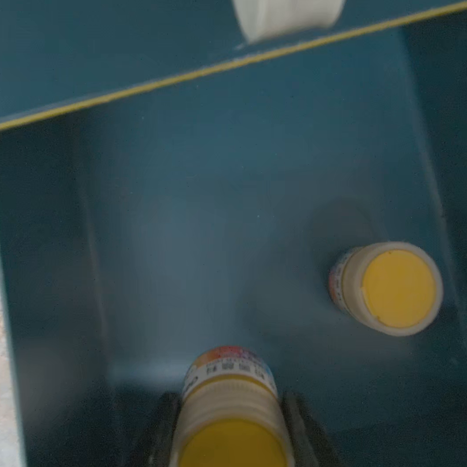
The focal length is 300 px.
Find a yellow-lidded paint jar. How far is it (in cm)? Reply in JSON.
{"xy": [232, 446], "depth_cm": 7.0}
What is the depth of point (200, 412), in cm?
7.8
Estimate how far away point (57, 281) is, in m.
0.12
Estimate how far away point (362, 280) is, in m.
0.11
